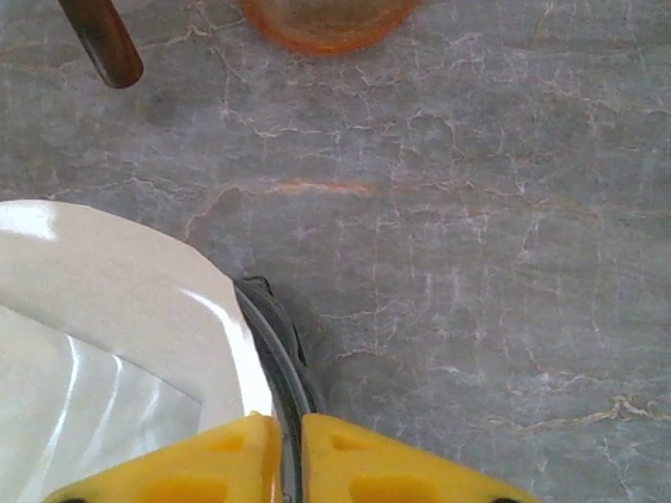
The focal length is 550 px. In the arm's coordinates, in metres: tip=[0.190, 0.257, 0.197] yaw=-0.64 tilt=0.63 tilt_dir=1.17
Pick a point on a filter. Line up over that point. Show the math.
Filter: pixel (42, 323)
Going straight down, the gripper lands at: (350, 361)
Gap right in the picture ≈ -0.059 m
Gap up in the picture ≈ 0.019 m
Picture right, in the arm's axes = (cos(yaw), sin(yaw)) = (cos(-0.64), sin(-0.64)) = (0.802, -0.597)
Picture up, in the arm's axes = (-sin(yaw), cos(yaw)) = (0.597, 0.802)
Move = gap right × picture right + gap up × picture up = -0.059 × (0.802, -0.597) + 0.019 × (0.597, 0.802) = (-0.036, 0.050) m
Target = tip + move = (0.190, 0.257) + (-0.036, 0.050) = (0.154, 0.307) m
Distance to move = √((-0.036)² + 0.050²) = 0.062 m
Lined up before moving (within 0.02 m)? 0.062 ≥ 0.02, so no
